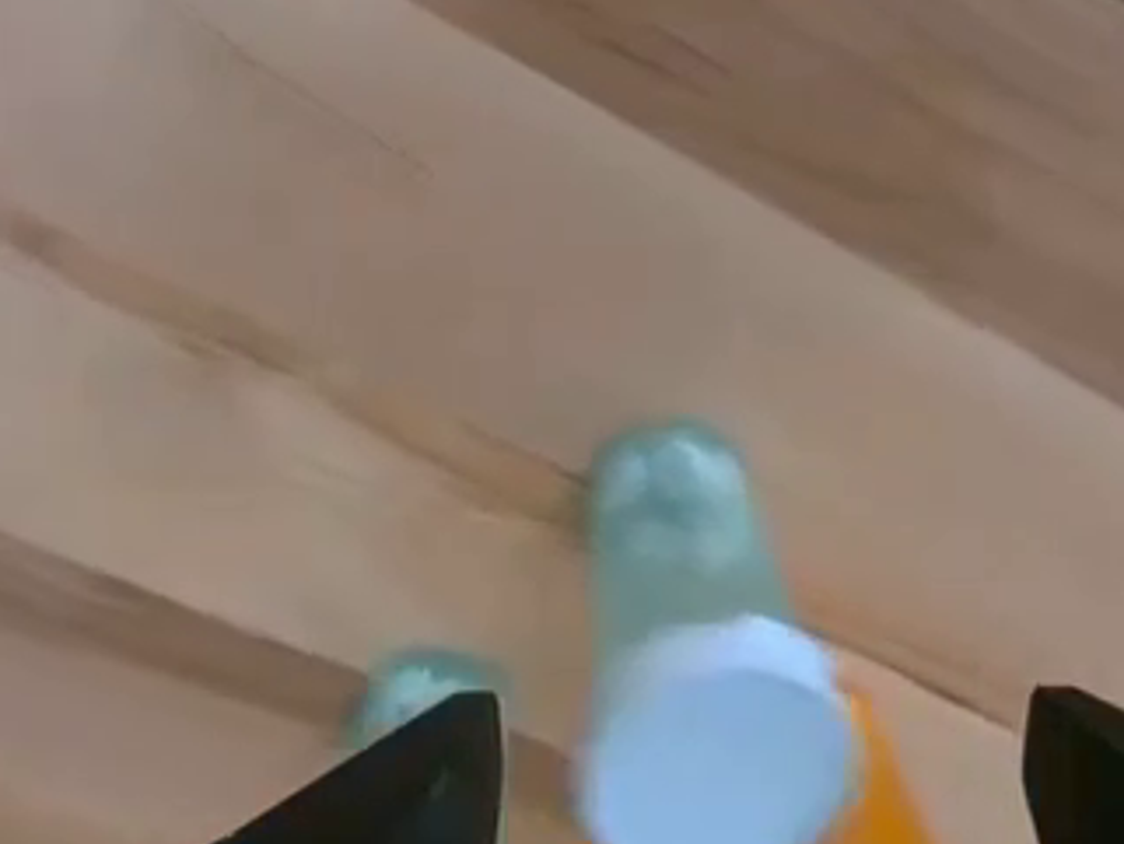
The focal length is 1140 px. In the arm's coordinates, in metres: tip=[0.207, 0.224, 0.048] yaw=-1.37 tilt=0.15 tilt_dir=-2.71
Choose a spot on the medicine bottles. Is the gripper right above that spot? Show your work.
Medicine bottles: at (719, 733)
Going straight down, the gripper lands at: (782, 730)
Gap right in the picture: about -0.007 m
Gap up in the picture: about 0.007 m
Picture right, in the arm's axes = (cos(yaw), sin(yaw)) = (cos(-1.37), sin(-1.37)) = (0.199, -0.980)
Picture up, in the arm's axes = (-sin(yaw), cos(yaw)) = (0.980, 0.199)
Move = gap right * picture right + gap up * picture up = -0.007 * (0.199, -0.980) + 0.007 * (0.980, 0.199) = (0.005, 0.008) m
Goal = tip + move = (0.207, 0.224) + (0.005, 0.008) = (0.212, 0.232) m
Length of the move = sqrt(0.005^2 + 0.008^2) = 0.009 m
Lined up (within 0.02 m)? 0.009 < 0.02, so yes
